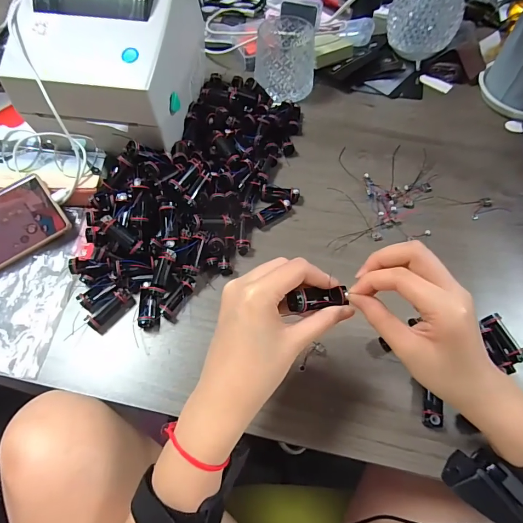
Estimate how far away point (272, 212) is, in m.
0.422
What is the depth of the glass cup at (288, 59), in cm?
52.6
